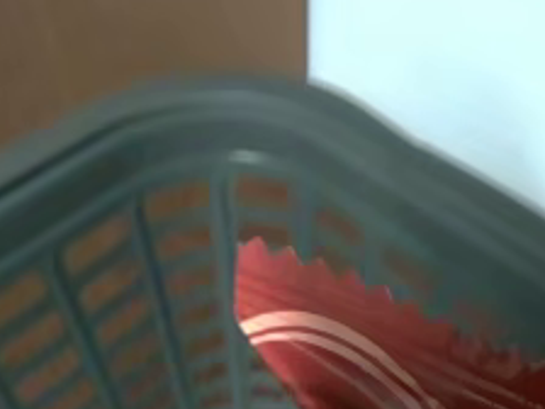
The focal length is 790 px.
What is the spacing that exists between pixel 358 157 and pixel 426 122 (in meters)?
0.340

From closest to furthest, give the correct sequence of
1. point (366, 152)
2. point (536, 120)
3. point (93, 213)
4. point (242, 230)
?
point (366, 152)
point (93, 213)
point (242, 230)
point (536, 120)

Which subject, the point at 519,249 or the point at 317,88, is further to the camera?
the point at 317,88

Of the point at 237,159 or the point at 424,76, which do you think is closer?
the point at 237,159

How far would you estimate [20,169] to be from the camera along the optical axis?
30.1 cm

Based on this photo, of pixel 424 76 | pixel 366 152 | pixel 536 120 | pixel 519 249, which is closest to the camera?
pixel 519 249

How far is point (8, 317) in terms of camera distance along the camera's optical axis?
0.313 meters

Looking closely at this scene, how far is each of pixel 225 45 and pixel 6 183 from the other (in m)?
0.322

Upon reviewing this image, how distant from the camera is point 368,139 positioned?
1.010 ft

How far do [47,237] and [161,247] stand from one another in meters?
0.052

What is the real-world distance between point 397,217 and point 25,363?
0.504 ft

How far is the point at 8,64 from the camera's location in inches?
17.98

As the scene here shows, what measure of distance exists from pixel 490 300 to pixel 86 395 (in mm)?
182

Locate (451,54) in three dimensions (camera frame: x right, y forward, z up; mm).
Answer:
(132, 576, 111)

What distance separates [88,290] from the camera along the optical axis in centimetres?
33.7

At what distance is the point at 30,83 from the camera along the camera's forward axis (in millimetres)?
474

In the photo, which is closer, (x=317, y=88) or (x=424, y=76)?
(x=317, y=88)

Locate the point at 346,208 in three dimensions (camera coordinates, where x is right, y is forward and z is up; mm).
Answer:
(31, 323, -2)

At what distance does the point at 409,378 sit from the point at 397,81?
0.563 m

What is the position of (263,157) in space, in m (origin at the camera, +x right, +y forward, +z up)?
(-0.002, 0.338, 0.019)

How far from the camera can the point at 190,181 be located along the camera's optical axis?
0.345 meters

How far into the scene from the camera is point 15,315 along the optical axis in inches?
12.43

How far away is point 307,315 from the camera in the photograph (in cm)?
8.9
